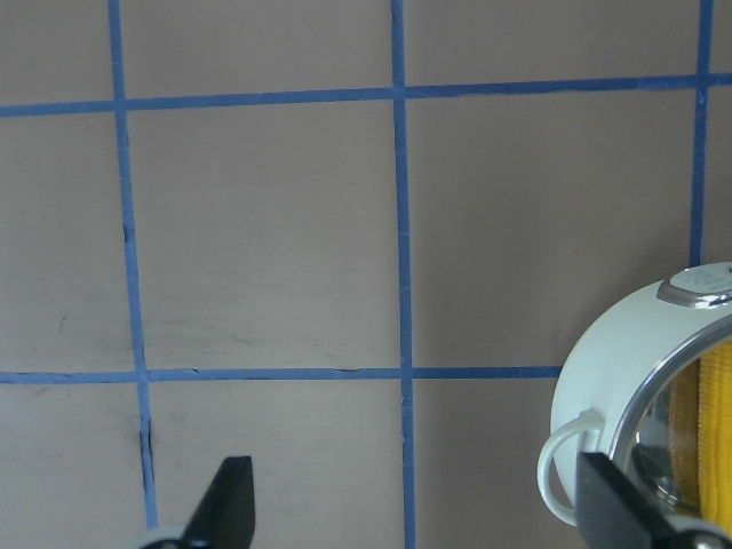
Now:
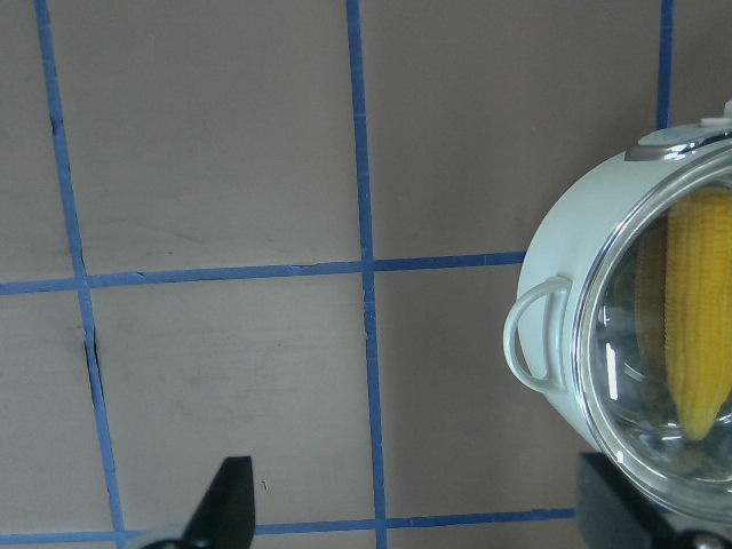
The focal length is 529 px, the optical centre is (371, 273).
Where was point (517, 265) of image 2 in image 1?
[552, 380]
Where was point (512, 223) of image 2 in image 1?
[548, 339]
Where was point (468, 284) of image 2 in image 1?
[503, 394]
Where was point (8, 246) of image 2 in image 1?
[78, 340]
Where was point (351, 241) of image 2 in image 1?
[392, 350]
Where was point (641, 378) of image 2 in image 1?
[674, 501]
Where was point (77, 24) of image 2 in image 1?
[153, 147]
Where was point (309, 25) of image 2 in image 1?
[361, 153]
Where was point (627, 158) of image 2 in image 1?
[660, 295]
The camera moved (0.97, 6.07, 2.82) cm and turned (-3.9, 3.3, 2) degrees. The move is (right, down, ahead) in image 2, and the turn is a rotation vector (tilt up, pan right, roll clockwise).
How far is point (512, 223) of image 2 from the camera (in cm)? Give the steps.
In image 1: (548, 339)
Lens distortion: small
With the camera's turn undone = (548, 339) rotated by (3.9, -3.3, -2) degrees = (515, 296)
Parallax in y = 296 − 223 = 73 px
Pixels from centre = 296 − 273 = 23 px
Depth = (focal length × move down − pixels from centre × move ahead) ÷ parallax = (529 × 6.07 − 23 × 2.82) ÷ 73 = (3211.03 − 64.86) ÷ 73 = 3146.17 ÷ 73 = 43.1 cm
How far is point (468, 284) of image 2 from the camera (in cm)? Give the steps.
In image 1: (503, 394)
Lens distortion: small
With the camera's turn undone = (503, 394) rotated by (3.9, -3.3, -2) degrees = (473, 351)
Parallax in y = 351 − 284 = 67 px
Pixels from centre = 351 − 273 = 78 px
Depth = (focal length × move down − pixels from centre × move ahead) ÷ parallax = (529 × 6.07 − 78 × 2.82) ÷ 67 = (3211.03 − 219.96) ÷ 67 = 2991.07 ÷ 67 = 44.6 cm
